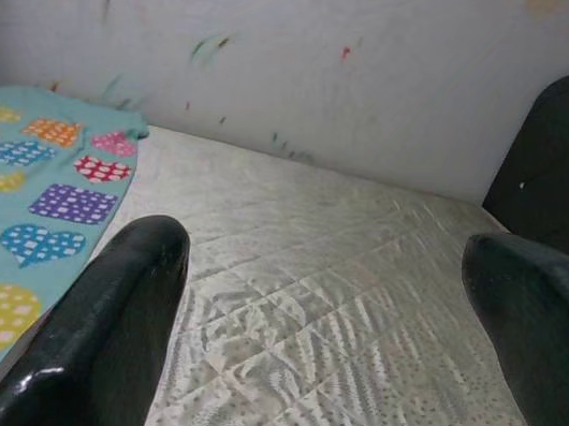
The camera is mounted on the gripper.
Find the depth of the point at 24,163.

92.2 centimeters.

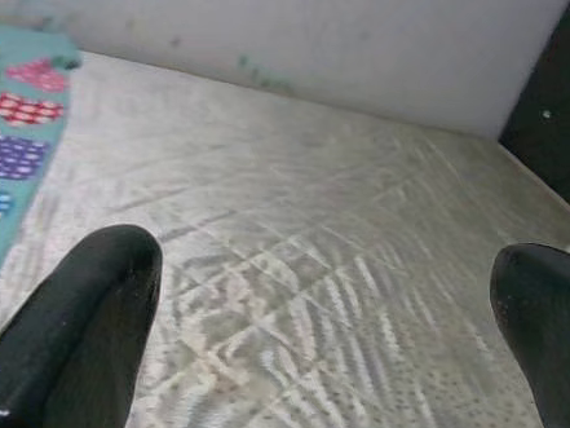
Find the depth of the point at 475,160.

140.6 centimeters.

